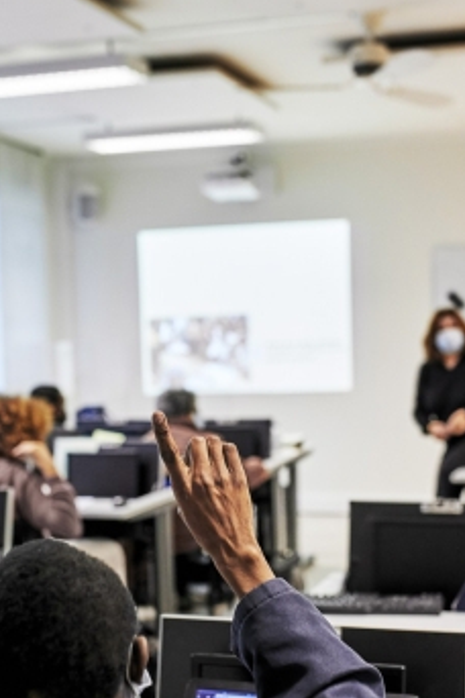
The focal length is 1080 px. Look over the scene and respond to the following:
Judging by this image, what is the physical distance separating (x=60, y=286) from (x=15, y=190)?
1105 millimetres

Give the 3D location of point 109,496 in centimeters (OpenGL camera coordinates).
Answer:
(-61, -73, -535)

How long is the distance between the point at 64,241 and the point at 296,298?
7.27 ft

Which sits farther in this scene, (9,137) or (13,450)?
(9,137)

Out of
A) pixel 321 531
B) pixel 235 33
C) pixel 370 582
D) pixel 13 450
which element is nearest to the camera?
pixel 370 582

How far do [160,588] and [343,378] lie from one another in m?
4.43

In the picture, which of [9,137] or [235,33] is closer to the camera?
[235,33]

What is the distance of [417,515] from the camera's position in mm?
3118

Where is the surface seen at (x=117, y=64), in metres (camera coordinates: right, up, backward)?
(-0.57, 1.41, -5.52)

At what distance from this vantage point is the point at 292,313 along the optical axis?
30.8 ft

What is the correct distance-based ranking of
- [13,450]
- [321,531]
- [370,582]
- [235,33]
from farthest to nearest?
[321,531] > [235,33] > [13,450] > [370,582]

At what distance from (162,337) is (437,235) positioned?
8.52ft

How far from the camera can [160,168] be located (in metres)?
9.83

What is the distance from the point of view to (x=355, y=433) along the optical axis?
929 cm

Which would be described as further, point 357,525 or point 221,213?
point 221,213

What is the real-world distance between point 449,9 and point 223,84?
1.54 m

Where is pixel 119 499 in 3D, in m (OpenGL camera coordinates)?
(-0.55, -0.72, -5.23)

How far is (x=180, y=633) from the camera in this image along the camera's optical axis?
6.74 feet

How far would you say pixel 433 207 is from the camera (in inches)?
357

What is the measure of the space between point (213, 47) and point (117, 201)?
12.2 ft

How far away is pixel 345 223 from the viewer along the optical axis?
366 inches

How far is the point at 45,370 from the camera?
381 inches

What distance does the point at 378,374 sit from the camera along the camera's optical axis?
924 cm
